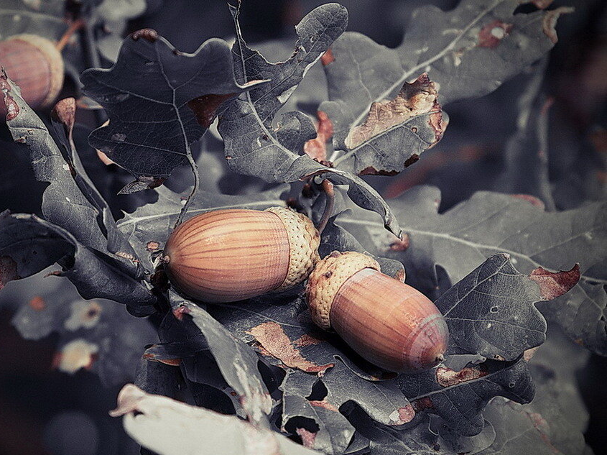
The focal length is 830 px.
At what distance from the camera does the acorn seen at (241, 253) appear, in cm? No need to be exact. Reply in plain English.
The range from the camera to the acorn seen at (241, 253) is 16 cm.
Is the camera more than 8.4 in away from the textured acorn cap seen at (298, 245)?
No
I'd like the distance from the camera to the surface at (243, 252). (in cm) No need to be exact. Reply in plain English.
Measured from the camera, the surface at (243, 252) is 16 cm away.
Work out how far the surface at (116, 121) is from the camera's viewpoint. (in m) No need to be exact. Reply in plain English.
Along the camera's viewing axis, the surface at (116, 121) is 0.16 m out.
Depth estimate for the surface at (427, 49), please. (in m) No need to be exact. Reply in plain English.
The estimated depth of the surface at (427, 49) from the camera is 0.21 m.
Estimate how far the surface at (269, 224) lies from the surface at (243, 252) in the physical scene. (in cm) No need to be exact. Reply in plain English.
The distance from the surface at (243, 252) to the surface at (269, 224) is 1 cm.
